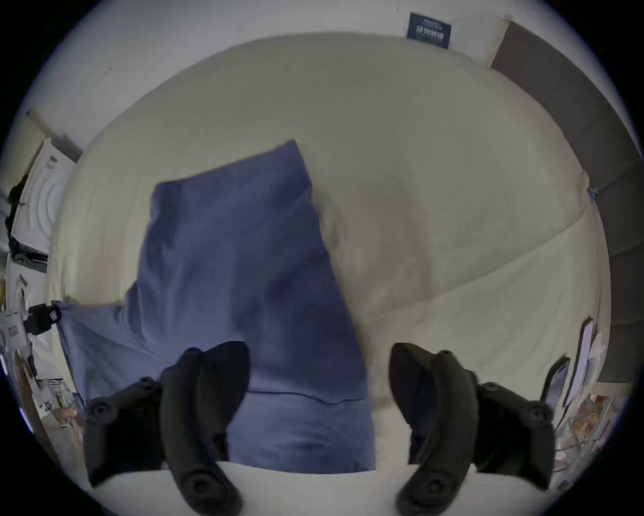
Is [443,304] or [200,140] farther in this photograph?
[200,140]

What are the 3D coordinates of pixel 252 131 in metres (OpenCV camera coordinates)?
(-0.066, -0.120, 0.148)

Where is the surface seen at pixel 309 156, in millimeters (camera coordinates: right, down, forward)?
(-10, -81, 138)

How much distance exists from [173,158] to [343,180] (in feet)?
0.62

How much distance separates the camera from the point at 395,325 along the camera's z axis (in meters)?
0.11

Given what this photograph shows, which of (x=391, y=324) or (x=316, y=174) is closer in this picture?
(x=391, y=324)

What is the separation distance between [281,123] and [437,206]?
154 millimetres

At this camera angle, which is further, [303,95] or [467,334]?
[303,95]

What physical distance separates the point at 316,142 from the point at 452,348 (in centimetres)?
19.1

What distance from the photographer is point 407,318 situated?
11.3cm

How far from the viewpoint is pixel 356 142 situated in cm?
13.8

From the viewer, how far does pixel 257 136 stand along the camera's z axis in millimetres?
146

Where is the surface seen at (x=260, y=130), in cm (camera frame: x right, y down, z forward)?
(-5.8, -11.9, 14.7)

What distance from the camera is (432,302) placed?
11.3 centimetres

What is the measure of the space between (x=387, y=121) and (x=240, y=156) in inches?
5.46

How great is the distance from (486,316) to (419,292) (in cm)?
6.7

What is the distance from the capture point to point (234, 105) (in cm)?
16.2

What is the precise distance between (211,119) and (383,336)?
0.28m

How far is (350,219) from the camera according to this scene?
0.13m

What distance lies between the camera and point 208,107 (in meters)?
0.17

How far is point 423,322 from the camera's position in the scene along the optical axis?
0.11m
